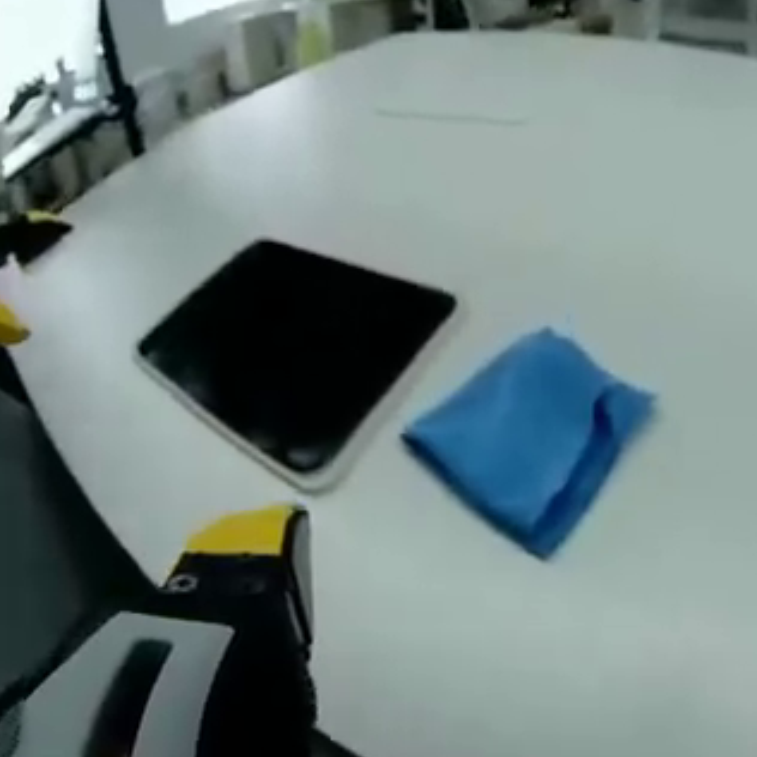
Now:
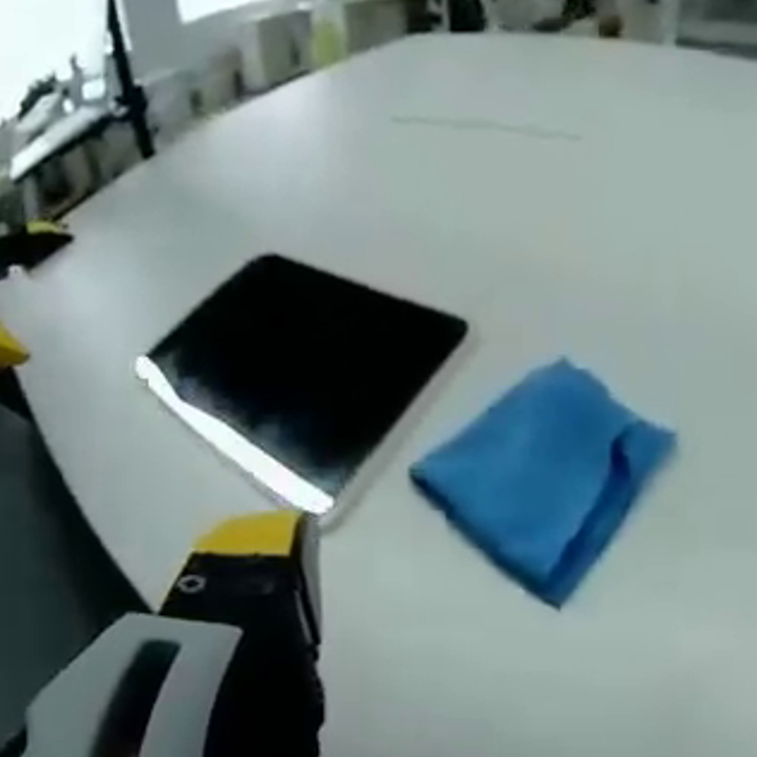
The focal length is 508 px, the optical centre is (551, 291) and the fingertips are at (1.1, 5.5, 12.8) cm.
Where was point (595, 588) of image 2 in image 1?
[582, 542]
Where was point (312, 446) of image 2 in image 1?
[307, 416]
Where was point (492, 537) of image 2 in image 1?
[480, 493]
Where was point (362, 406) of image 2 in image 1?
[355, 377]
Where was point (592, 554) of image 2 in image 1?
[579, 509]
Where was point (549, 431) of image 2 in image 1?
[534, 394]
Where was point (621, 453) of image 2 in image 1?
[603, 413]
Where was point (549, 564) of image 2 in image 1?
[534, 516]
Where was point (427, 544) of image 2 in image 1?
[417, 502]
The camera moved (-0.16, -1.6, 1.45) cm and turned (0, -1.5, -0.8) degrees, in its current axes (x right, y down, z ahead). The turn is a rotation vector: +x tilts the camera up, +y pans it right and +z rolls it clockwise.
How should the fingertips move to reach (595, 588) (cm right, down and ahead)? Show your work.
Same point in image 1: (582, 542)
Lens distortion: too large to triangulate
Depth by eye ≈ 19.4 cm
Right of the camera ≈ 1.9 cm
Down from the camera ≈ 13.0 cm
From the fingertips = (right, down, depth) − fingertips = (1.9, 13.0, 19.4) − (1.1, 5.5, 12.8) = (0.8, 7.5, 6.6) cm
Would the fingertips close on that exact spot? no
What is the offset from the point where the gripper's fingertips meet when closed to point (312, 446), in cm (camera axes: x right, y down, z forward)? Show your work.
Same point in image 1: (307, 416)
Lens distortion: too large to triangulate
Depth by eye ≈ 24.6 cm
Right of the camera ≈ -13.1 cm
Down from the camera ≈ 8.5 cm
From the fingertips = (right, down, depth) − fingertips = (-13.1, 8.5, 24.6) − (1.1, 5.5, 12.8) = (-14.2, 3.0, 11.8) cm
Would the fingertips close on that exact spot? no
